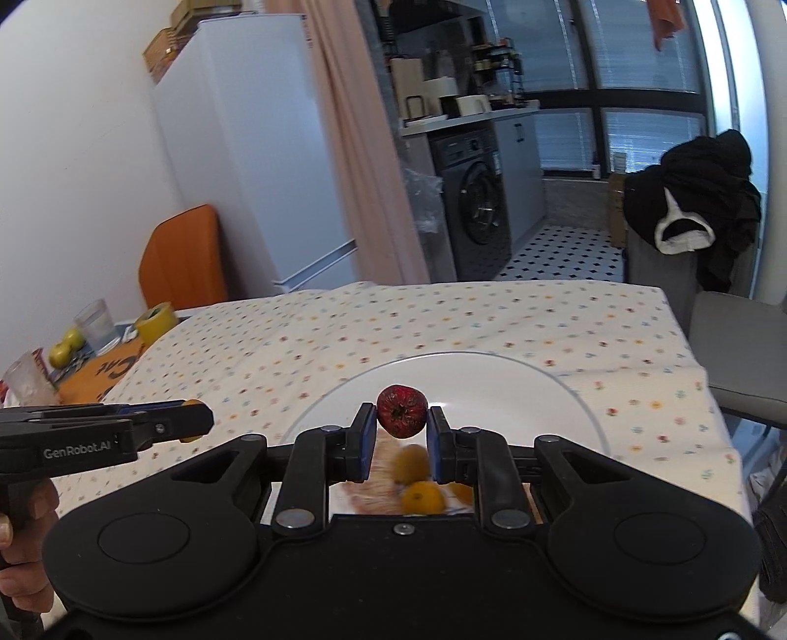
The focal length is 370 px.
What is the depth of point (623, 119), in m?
1.853
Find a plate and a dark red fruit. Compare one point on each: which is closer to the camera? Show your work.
Plate: at (492, 379), depth ≈ 25.6 cm
Dark red fruit: at (401, 417), depth ≈ 13.6 cm
Compare the depths: 13.6 < 25.6
Closer to the camera: dark red fruit
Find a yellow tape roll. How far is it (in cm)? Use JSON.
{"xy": [156, 318], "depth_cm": 51.7}
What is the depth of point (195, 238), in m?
1.036
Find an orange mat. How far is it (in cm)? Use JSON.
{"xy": [99, 372], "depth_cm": 51.2}
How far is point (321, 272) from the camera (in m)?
1.162
